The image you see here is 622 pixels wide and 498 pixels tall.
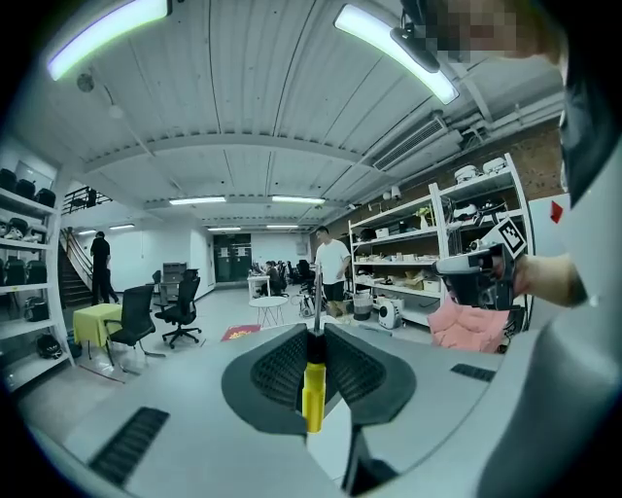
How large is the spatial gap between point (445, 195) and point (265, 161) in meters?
2.852

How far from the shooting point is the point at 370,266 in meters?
3.554

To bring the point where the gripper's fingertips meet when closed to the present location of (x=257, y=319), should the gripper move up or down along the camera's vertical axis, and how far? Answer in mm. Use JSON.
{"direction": "down", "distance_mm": 1401}

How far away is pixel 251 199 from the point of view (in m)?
3.621

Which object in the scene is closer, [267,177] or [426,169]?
[426,169]

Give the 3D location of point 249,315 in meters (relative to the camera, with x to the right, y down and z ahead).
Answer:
(-1.467, 1.474, 3.049)

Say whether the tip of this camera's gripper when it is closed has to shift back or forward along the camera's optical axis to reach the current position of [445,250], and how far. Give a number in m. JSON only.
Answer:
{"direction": "forward", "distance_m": 1.346}

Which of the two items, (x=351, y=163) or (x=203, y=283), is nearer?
(x=351, y=163)

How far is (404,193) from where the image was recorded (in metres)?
2.591

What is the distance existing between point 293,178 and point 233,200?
5.726 ft

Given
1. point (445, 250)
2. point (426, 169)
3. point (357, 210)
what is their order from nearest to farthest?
point (445, 250), point (426, 169), point (357, 210)

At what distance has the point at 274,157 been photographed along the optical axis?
2.244 metres

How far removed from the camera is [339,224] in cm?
513.1

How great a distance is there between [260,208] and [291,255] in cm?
213.3

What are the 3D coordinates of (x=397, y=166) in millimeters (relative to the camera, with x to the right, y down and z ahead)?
(1425, -1445, 2105)

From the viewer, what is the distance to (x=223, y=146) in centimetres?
154.7

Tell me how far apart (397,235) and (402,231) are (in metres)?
0.113

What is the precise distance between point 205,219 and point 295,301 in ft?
14.685

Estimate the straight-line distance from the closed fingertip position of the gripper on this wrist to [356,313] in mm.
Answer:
2822

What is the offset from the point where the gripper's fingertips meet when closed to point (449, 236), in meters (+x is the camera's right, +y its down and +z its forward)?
(1.751, -0.242, 1.383)

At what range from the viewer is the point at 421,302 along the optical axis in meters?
2.369

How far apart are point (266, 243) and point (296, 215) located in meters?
1.606

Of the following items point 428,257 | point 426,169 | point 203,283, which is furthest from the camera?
point 203,283

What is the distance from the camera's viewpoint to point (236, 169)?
95.26 inches

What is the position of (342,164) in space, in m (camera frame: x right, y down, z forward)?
(0.566, -1.684, 2.585)

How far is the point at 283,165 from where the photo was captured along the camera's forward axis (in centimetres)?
252.7
